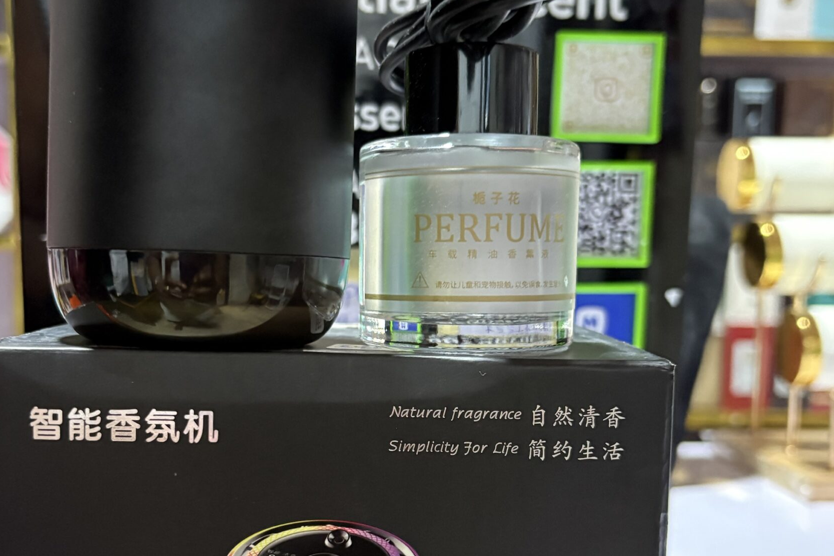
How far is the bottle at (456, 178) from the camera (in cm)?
20.7
